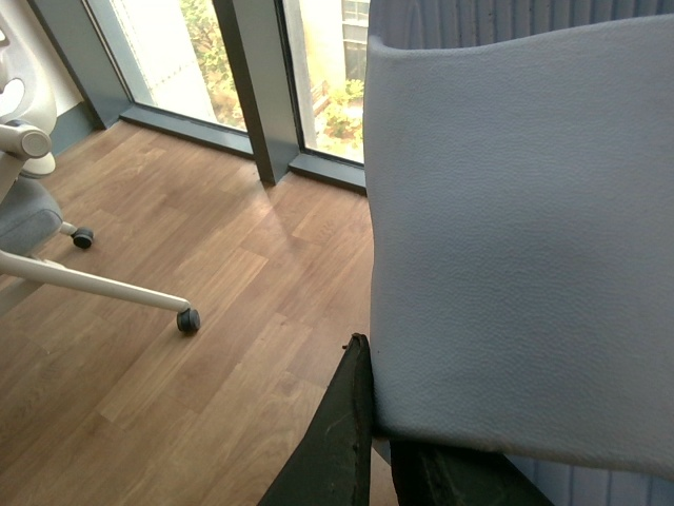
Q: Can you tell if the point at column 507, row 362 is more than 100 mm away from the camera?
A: Nope
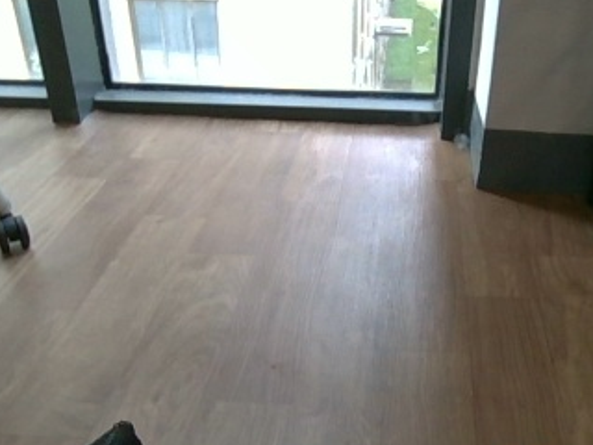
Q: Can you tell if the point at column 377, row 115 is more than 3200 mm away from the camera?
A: Nope
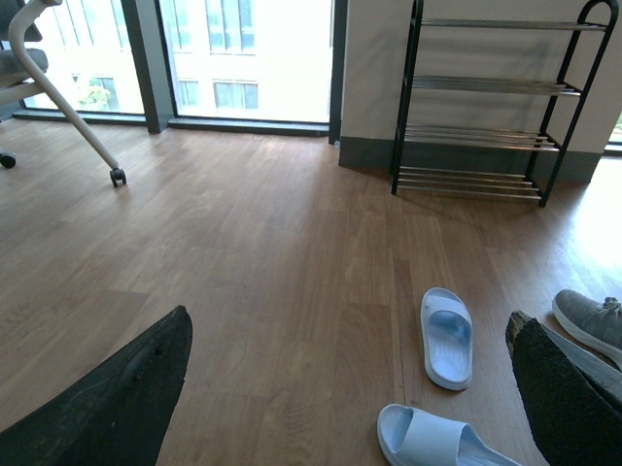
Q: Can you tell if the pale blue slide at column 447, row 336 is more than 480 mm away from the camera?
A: Yep
